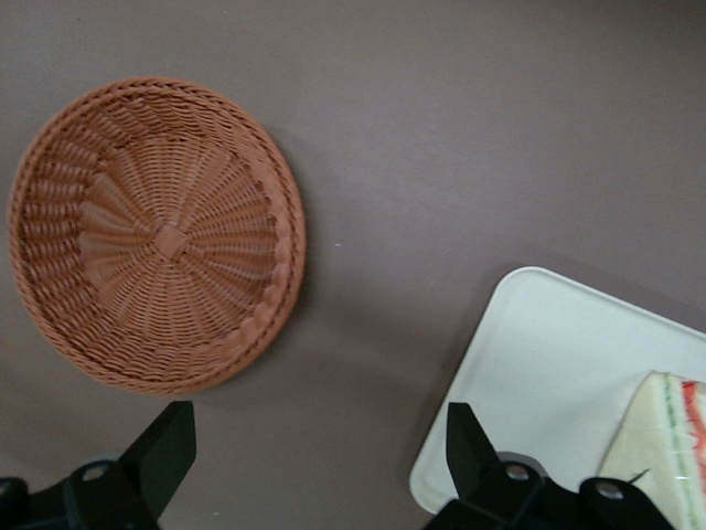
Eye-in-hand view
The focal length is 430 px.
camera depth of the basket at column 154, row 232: 43.4 centimetres
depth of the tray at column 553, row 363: 40.6 centimetres
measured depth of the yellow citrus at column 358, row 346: no yellow citrus in view
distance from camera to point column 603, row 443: 40.7 centimetres
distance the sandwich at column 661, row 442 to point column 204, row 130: 50.0 centimetres
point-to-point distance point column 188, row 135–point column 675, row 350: 50.5 centimetres
